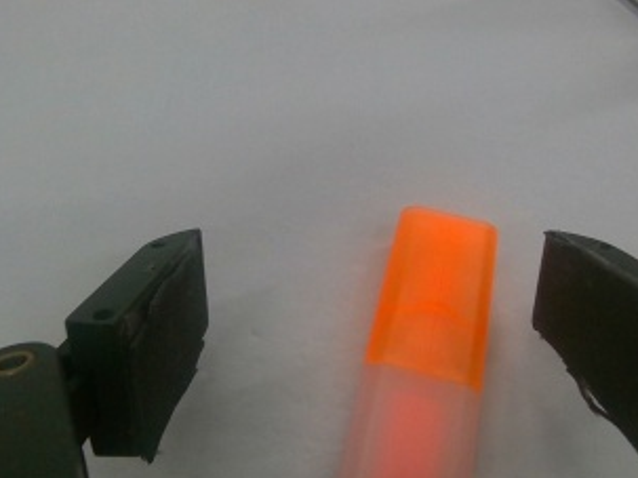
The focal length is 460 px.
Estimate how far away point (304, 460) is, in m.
0.098
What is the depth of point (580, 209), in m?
0.130
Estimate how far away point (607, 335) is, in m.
0.075
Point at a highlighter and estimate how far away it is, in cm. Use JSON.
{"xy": [409, 455], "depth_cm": 8.3}
